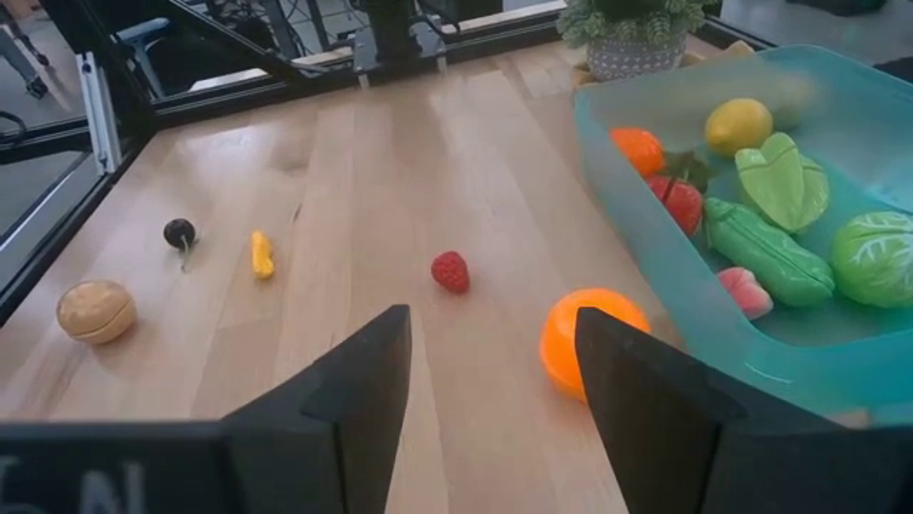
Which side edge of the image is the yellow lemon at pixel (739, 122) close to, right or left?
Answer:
right
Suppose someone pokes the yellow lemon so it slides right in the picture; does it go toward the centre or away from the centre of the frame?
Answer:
away from the centre
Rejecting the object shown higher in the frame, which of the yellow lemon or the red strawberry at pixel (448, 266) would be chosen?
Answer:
the red strawberry
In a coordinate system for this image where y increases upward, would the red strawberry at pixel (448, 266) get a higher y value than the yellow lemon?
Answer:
no
